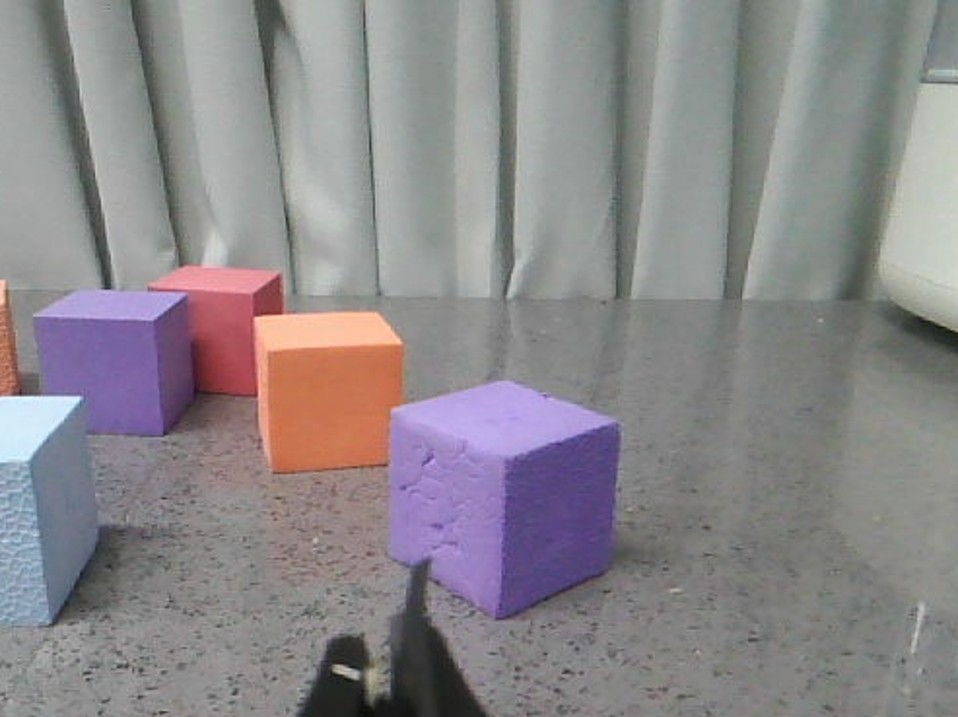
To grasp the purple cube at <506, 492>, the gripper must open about 78 millimetres.
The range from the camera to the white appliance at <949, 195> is 591 millimetres.
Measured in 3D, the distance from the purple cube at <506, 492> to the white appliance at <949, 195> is 457 millimetres.
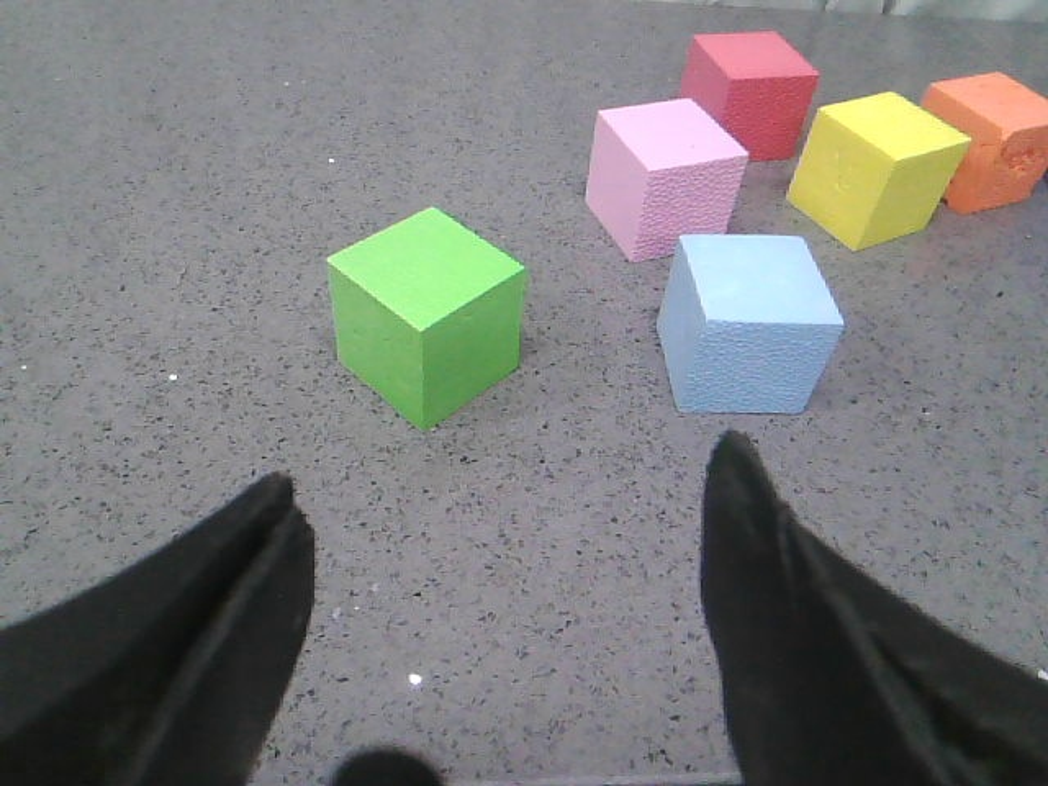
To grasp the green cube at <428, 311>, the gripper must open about 92 millimetres.
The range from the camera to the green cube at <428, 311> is 316 millimetres.
